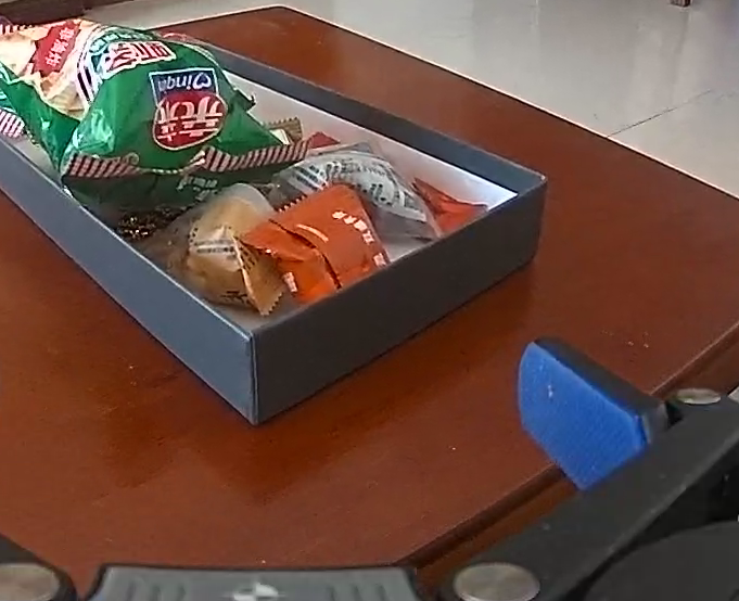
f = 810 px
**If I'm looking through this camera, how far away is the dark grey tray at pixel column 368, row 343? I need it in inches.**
12.4

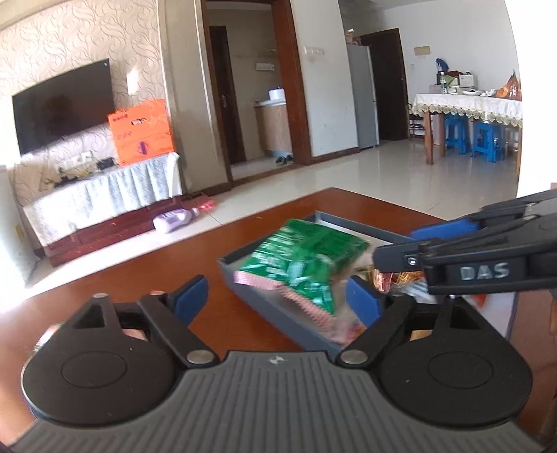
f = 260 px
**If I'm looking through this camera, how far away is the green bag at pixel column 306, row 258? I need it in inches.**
8.9

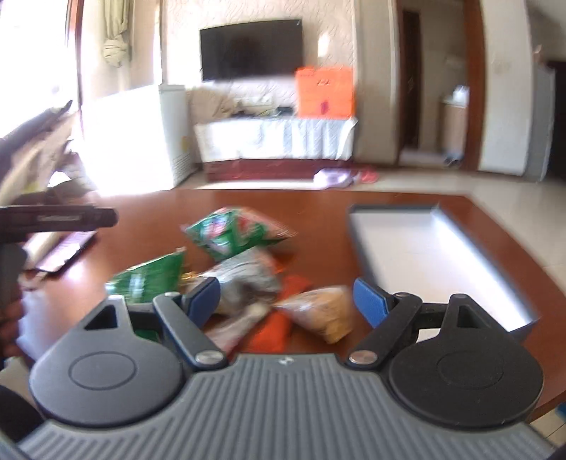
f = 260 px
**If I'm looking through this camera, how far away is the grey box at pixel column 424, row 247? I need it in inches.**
14.2

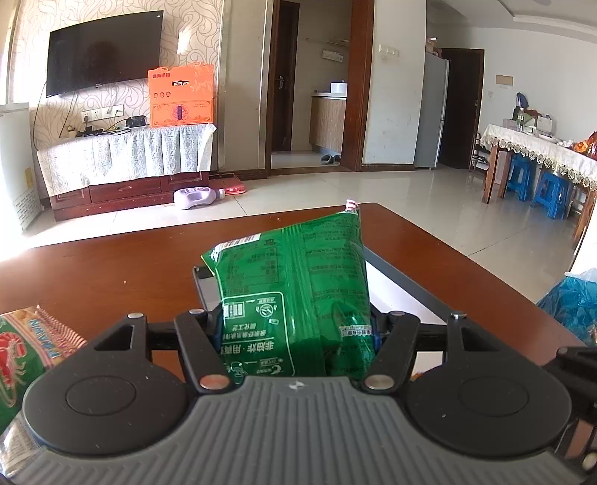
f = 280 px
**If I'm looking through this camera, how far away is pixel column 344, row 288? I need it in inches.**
4.1

